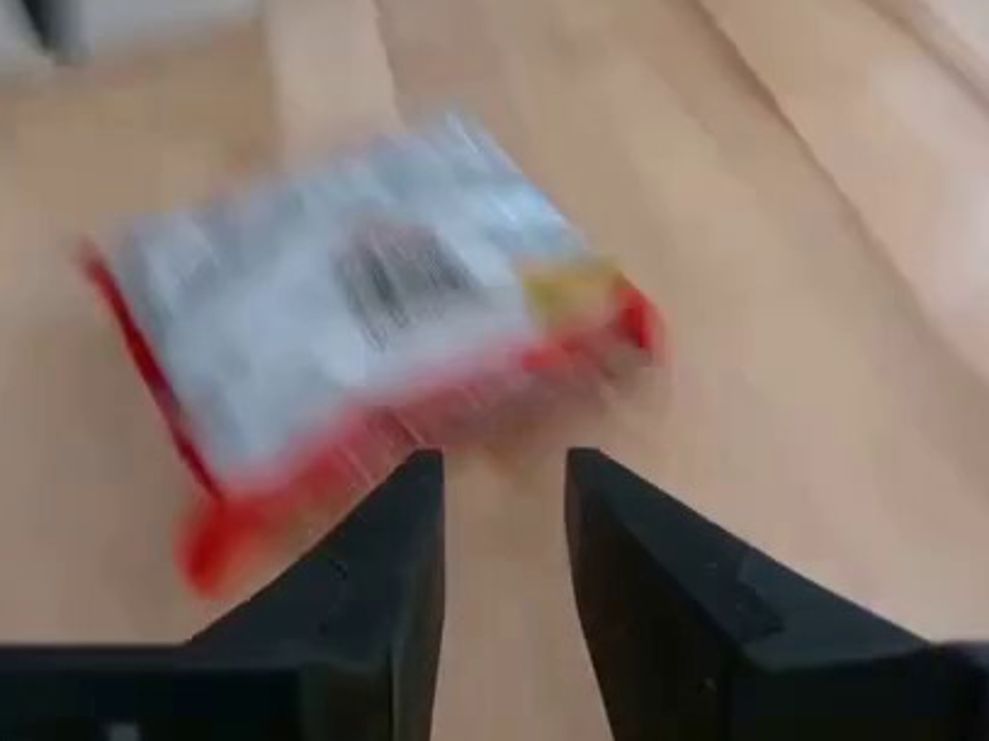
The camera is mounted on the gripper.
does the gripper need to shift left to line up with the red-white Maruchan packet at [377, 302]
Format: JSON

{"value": true}

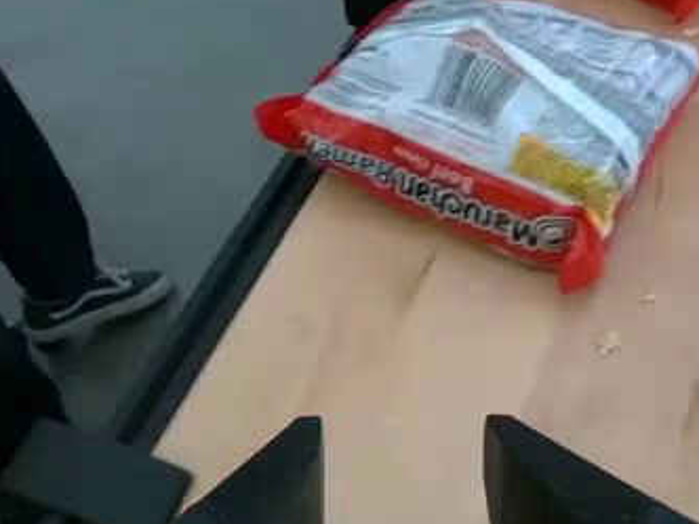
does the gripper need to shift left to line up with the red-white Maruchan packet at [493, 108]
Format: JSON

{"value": false}

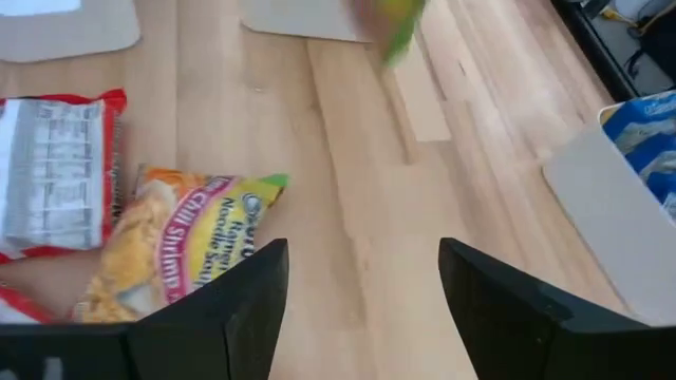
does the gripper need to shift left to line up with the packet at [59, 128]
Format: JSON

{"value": true}

